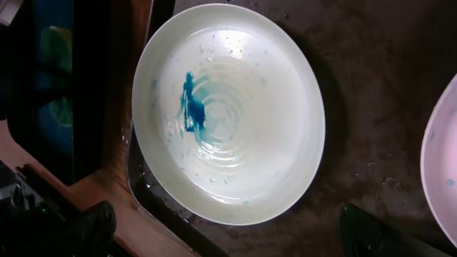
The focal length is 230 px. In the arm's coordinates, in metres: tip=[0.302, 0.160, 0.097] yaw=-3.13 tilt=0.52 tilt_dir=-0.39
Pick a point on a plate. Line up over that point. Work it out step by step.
Plate: at (227, 106)
Going straight down, the gripper lands at: (287, 145)
Offset right in the image ~ -0.055 m
Offset up in the image ~ 0.027 m
Image right, in the arm's axes = (cos(yaw), sin(yaw)) = (cos(-3.13), sin(-3.13)) = (-1.000, -0.012)
Image up, in the arm's axes = (-sin(yaw), cos(yaw)) = (0.012, -1.000)
Move = offset right * image right + offset up * image up = -0.055 * (-1.000, -0.012) + 0.027 * (0.012, -1.000) = (0.055, -0.026) m
Target = tip + move = (0.302, 0.160) + (0.055, -0.026) = (0.357, 0.134) m
Distance to move = sqrt(0.055**2 + (-0.026)**2) = 0.061 m
Lined up before moving (within 0.02 m)? 0.061 >= 0.02, so no
